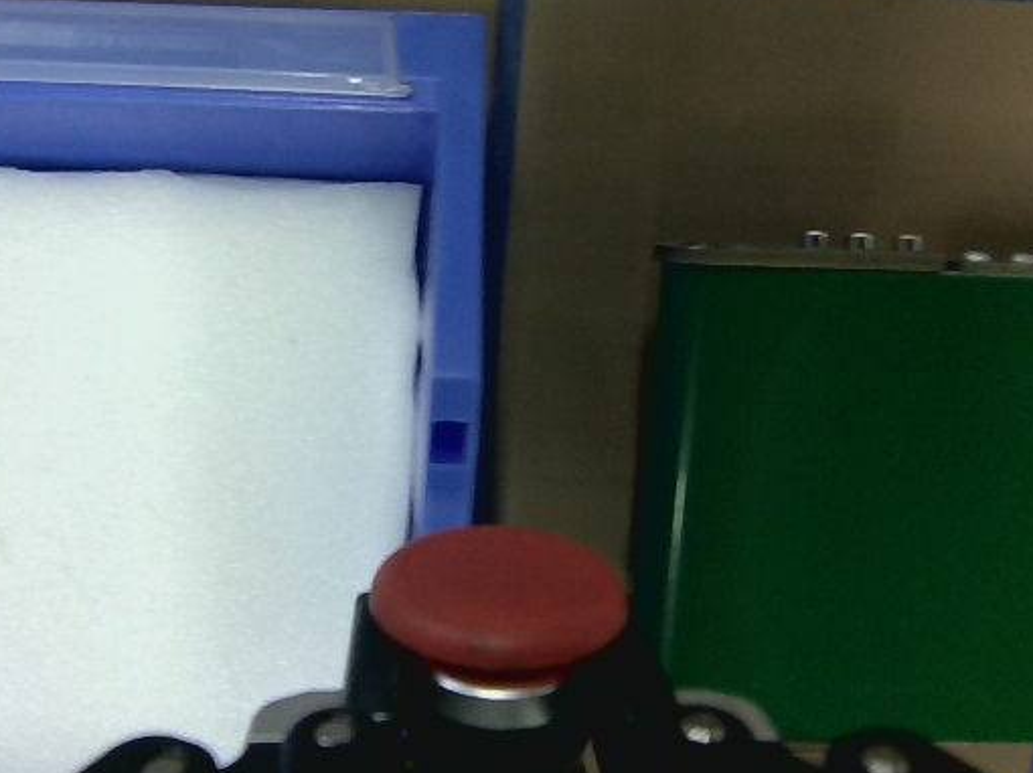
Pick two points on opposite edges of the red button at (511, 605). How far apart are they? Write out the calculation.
Physical size ≈ 3.7 cm
Endpoints: (369, 605), (626, 605)
Size in pixels = 626 - 369 = 257 px
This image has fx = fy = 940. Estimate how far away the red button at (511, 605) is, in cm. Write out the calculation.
Distance = focal length * physical size / size in pixels = 940 * 3.7 / 257 = 13.5 cm
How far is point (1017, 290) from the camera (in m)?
0.277
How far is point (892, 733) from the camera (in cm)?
10.7
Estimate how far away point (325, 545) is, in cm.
32.2
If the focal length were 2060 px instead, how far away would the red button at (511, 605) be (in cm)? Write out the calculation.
Distance = focal length * physical size / size in pixels = 2060 * 3.7 / 257 = 29.7 cm
